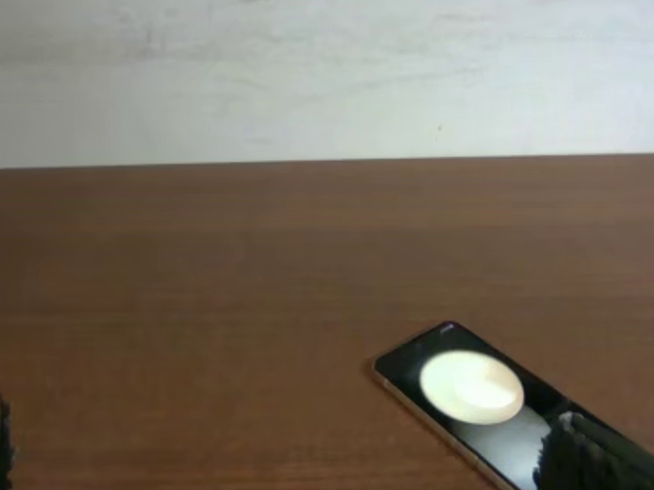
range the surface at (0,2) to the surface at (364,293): 44.1 cm
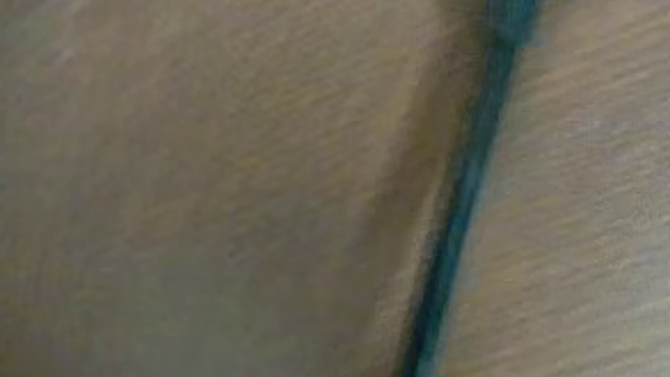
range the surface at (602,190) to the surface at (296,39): 4.1 cm
